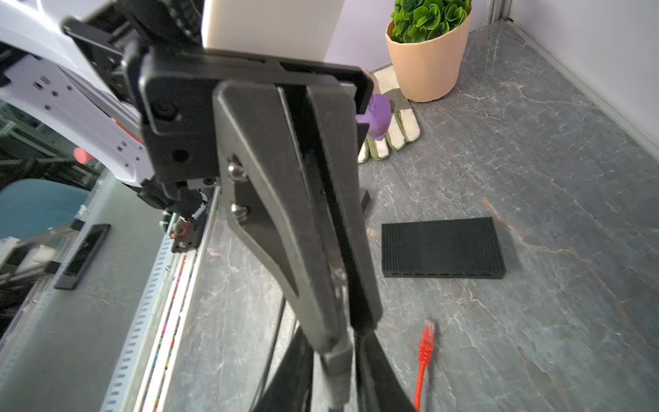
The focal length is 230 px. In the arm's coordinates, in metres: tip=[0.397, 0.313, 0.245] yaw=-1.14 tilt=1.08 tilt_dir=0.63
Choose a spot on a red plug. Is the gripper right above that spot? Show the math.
Red plug: pixel (426, 346)
Going straight down, the gripper lands at: (330, 330)
Gap right in the image ≈ 0.035 m
Gap up in the image ≈ 0.002 m
Image right, in the arm's axes = (cos(yaw), sin(yaw)) = (cos(-1.14), sin(-1.14)) = (0.418, -0.909)
Image up, in the arm's axes = (-sin(yaw), cos(yaw)) = (0.909, 0.418)
Move = gap right · image right + gap up · image up = 0.035 · (0.418, -0.909) + 0.002 · (0.909, 0.418) = (0.016, -0.031) m
New position = tip + move = (0.397, 0.313) + (0.016, -0.031) = (0.413, 0.282) m
Length of the move = √(0.016² + (-0.031)²) = 0.035 m
Lined up (within 0.02 m)? 0.035 ≥ 0.02, so no
